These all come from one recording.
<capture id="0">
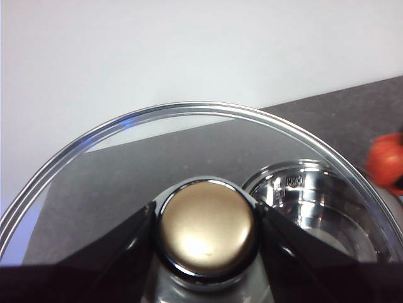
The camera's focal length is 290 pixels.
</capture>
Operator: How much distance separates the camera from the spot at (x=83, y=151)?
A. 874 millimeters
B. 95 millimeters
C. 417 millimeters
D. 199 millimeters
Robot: D
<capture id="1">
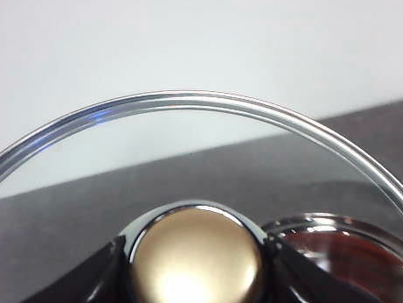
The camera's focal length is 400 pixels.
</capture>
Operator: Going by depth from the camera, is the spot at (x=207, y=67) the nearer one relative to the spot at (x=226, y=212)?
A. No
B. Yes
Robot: A
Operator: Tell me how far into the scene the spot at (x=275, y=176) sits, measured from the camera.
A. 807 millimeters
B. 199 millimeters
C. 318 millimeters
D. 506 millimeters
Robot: A
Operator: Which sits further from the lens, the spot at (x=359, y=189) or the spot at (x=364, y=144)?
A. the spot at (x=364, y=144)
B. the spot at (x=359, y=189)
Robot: A
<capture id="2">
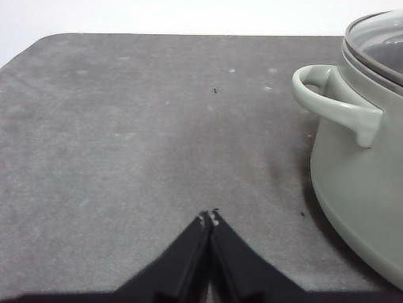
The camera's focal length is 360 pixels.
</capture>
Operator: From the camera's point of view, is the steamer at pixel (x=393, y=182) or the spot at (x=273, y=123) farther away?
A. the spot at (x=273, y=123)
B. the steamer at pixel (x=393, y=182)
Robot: A
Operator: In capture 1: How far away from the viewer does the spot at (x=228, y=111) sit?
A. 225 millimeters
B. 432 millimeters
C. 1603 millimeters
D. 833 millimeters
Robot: A
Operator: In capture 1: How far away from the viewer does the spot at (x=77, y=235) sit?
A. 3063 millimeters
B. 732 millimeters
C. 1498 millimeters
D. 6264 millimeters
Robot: B
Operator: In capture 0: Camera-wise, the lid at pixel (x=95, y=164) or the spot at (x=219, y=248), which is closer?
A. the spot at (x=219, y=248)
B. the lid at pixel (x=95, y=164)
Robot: A
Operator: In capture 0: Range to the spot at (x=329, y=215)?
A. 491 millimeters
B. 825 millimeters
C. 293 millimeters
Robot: A
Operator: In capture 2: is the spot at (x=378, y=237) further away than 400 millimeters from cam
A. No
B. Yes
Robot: A
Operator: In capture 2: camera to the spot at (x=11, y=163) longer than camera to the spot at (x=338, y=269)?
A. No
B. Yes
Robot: B
